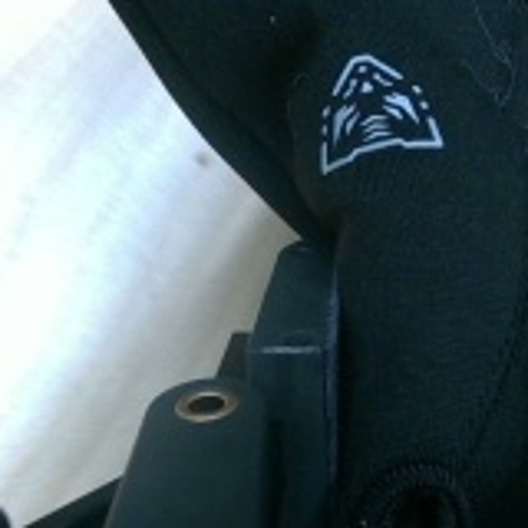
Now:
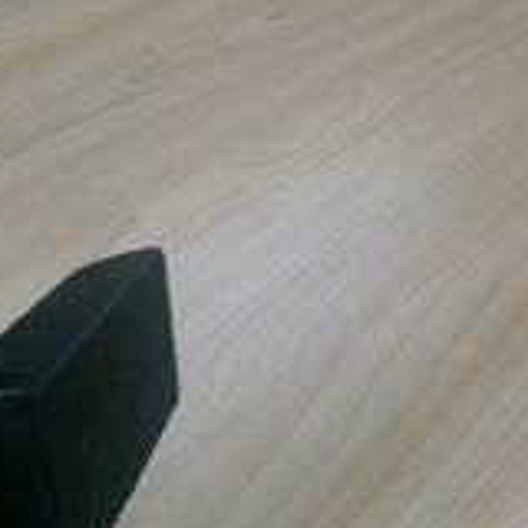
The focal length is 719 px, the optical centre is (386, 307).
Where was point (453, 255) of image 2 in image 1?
hidden
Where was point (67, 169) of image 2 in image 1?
out of view
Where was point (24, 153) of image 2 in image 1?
out of view
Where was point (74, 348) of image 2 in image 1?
on the gripper
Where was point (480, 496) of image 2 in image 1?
hidden
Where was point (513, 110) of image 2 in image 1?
out of view
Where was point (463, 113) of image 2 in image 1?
out of view
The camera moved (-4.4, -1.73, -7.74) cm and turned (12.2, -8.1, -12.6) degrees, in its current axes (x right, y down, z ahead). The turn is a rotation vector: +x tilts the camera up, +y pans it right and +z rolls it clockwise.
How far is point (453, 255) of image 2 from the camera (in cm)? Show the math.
Same point in image 1: hidden, so can't triangulate
Estimated depth: about 30.3 cm
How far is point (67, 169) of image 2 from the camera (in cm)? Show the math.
Same point in image 1: out of view, so can't triangulate
Estimated depth: about 29.3 cm
